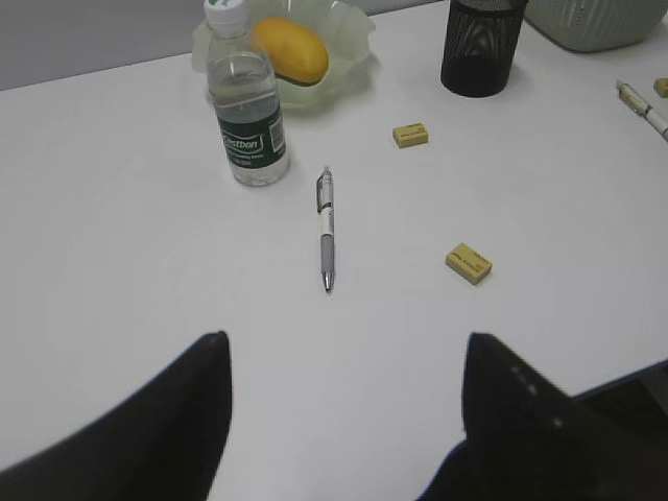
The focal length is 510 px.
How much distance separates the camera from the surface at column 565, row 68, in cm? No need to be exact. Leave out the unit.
62

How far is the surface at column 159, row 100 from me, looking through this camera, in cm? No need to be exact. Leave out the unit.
61

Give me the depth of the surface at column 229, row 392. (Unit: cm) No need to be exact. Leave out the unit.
12

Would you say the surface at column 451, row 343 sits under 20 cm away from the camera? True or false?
False.

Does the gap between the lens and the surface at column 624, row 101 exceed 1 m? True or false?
False.

